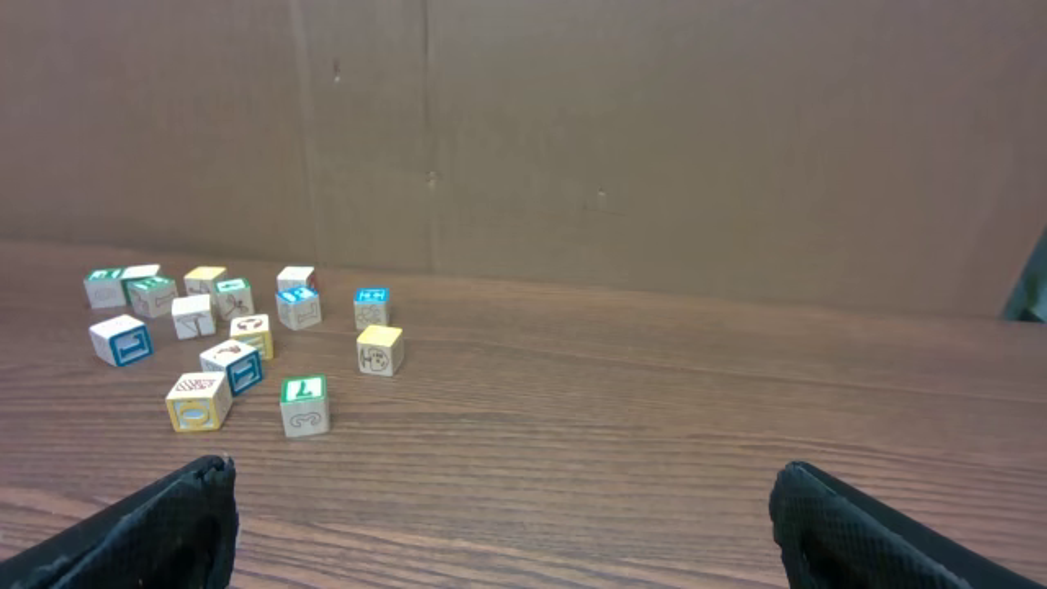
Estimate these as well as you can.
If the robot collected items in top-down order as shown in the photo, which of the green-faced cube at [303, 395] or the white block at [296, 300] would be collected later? the green-faced cube
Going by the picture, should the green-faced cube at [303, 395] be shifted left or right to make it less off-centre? right
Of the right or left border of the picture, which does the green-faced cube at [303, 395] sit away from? right
